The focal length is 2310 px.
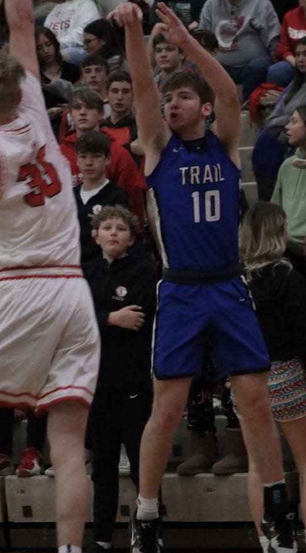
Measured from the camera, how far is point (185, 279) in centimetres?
989

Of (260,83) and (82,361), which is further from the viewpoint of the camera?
(260,83)

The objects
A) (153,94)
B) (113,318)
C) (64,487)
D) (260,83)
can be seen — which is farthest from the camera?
(260,83)

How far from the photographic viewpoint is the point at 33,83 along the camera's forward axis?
26.5 feet

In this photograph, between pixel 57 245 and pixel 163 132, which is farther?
pixel 163 132

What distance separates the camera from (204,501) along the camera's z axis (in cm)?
1222

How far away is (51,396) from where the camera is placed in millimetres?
7746

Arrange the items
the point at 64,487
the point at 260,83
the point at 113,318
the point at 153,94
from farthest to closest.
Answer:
the point at 260,83 → the point at 113,318 → the point at 153,94 → the point at 64,487

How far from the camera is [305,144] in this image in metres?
13.7

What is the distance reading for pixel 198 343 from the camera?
979cm

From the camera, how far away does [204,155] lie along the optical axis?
32.4ft

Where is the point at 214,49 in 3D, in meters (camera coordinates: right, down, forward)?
(0.44, -1.61, 16.40)

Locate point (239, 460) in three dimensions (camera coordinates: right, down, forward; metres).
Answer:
(0.46, 0.98, 12.36)

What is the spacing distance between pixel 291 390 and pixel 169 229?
173 centimetres

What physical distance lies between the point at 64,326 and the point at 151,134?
7.40ft

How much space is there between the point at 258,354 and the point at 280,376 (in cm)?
182

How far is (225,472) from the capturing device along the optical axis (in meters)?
12.2

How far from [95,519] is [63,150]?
3.56m

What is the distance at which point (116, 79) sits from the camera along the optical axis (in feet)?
49.8

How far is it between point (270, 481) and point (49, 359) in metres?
2.57

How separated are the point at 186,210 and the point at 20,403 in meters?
2.18

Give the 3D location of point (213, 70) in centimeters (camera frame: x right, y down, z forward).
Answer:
(25, -85, 954)

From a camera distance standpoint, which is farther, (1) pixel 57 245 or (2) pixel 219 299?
(2) pixel 219 299
